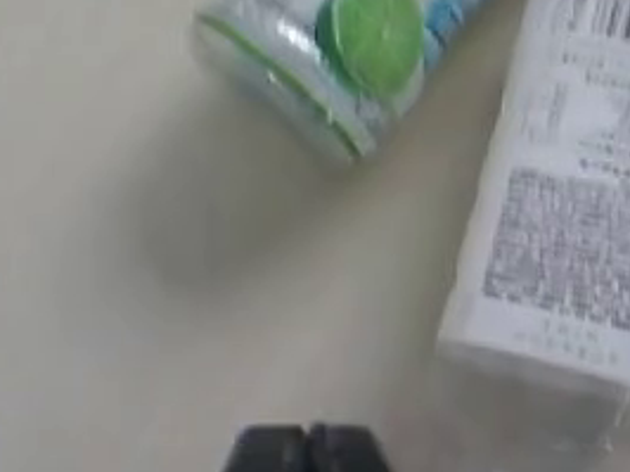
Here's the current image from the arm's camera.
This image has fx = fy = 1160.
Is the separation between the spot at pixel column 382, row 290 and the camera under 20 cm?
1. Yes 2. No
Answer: 2. No
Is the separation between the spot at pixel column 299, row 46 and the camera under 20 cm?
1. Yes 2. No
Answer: 2. No
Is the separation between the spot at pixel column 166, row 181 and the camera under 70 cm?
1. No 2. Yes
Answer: 2. Yes
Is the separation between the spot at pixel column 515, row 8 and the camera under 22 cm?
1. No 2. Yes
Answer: 1. No
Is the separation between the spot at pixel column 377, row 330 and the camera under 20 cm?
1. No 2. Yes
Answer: 1. No
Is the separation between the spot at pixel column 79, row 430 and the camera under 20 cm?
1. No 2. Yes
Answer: 1. No
